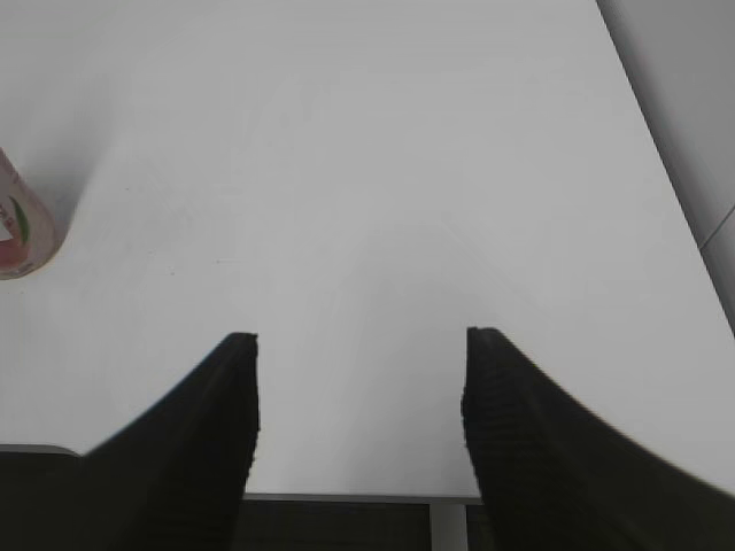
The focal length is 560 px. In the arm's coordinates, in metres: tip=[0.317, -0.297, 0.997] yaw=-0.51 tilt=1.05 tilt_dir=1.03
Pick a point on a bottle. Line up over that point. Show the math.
Bottle: pixel (29, 241)
Going straight down, the gripper lands at: (338, 547)
Gap right in the picture ≈ -0.217 m
Gap up in the picture ≈ 0.191 m
Picture right, in the arm's axes = (cos(yaw), sin(yaw)) = (cos(-0.51), sin(-0.51)) = (0.873, -0.488)
Picture up, in the arm's axes = (-sin(yaw), cos(yaw)) = (0.488, 0.873)
Move = gap right × picture right + gap up × picture up = -0.217 × (0.873, -0.488) + 0.191 × (0.488, 0.873) = (-0.096, 0.273) m
Target = tip + move = (0.317, -0.297) + (-0.096, 0.273) = (0.221, -0.024) m
Length of the move = √((-0.096)² + 0.273²) = 0.289 m
Lined up before the move (within 0.02 m)? 0.289 ≥ 0.02, so no
